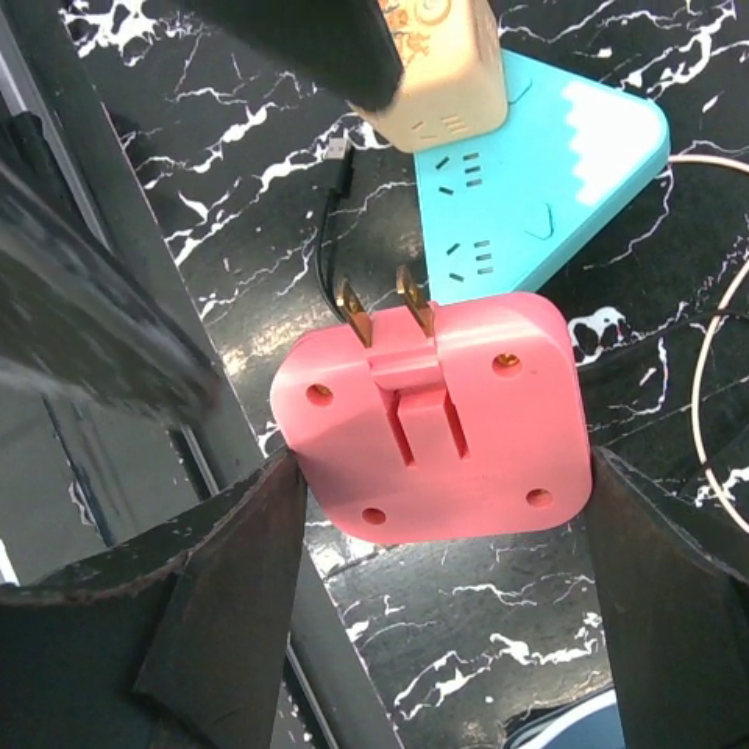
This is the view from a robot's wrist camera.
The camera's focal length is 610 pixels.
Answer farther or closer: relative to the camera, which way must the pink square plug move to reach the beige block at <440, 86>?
Farther.

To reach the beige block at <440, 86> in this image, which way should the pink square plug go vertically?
Up.

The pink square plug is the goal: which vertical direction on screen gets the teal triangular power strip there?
Down.

